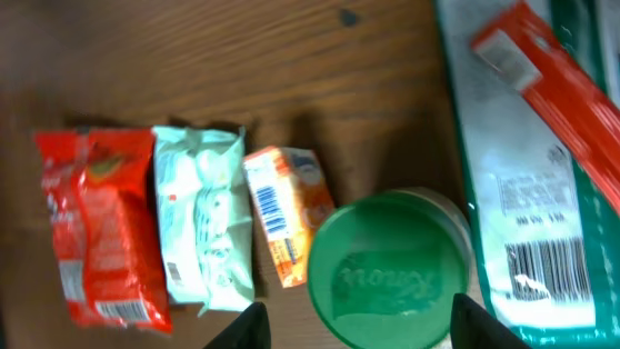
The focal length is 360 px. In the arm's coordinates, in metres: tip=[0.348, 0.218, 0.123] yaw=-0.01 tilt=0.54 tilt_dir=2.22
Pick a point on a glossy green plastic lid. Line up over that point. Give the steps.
Glossy green plastic lid: pixel (389, 262)
Where the gripper would land: (394, 286)
Gap right in the image ≈ -0.002 m
Gap up in the image ≈ 0.009 m
Image right, in the arm's axes = (cos(yaw), sin(yaw)) = (cos(-0.01), sin(-0.01)) = (1.000, -0.010)
Image up, in the arm's axes = (-sin(yaw), cos(yaw)) = (0.010, 1.000)
Move = gap right * image right + gap up * image up = -0.002 * (1.000, -0.010) + 0.009 * (0.010, 1.000) = (-0.002, 0.009) m
Goal = tip + move = (0.348, 0.218) + (-0.002, 0.009) = (0.346, 0.227) m
Distance to move = sqrt((-0.002)^2 + 0.009^2) = 0.009 m
Lined up to begin with (within 0.02 m)? 0.009 < 0.02, so yes
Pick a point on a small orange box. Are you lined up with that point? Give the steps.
Small orange box: pixel (285, 176)
Where the gripper would land: (394, 286)
Gap right in the image ≈ -0.065 m
Gap up in the image ≈ 0.044 m
Image right, in the arm's axes = (cos(yaw), sin(yaw)) = (cos(-0.01), sin(-0.01)) = (1.000, -0.010)
Image up, in the arm's axes = (-sin(yaw), cos(yaw)) = (0.010, 1.000)
Move = gap right * image right + gap up * image up = -0.065 * (1.000, -0.010) + 0.044 * (0.010, 1.000) = (-0.065, 0.045) m
Goal = tip + move = (0.348, 0.218) + (-0.065, 0.045) = (0.283, 0.263) m
Distance to move = sqrt((-0.065)^2 + 0.045^2) = 0.079 m
Lined up (within 0.02 m)? 0.079 >= 0.02, so no
